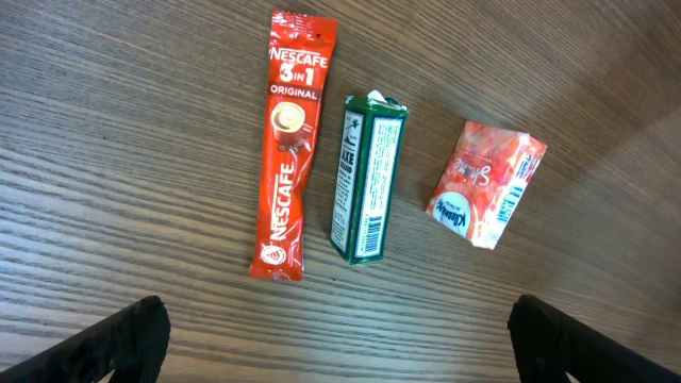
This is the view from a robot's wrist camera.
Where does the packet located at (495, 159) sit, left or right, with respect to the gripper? Right
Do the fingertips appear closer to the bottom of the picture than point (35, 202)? Yes
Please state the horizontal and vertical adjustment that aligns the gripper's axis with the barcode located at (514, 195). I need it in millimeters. Right: 107 mm, down: 23 mm
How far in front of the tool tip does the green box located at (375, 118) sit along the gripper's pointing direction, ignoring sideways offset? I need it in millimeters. 110 mm
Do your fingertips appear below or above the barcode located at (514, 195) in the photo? Below
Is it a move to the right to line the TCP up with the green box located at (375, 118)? Yes
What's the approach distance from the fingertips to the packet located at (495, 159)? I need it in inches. 5.2 in
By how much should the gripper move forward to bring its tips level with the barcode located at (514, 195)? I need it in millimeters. 120 mm
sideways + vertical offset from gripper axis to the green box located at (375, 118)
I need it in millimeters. Right: 18 mm, up: 27 mm
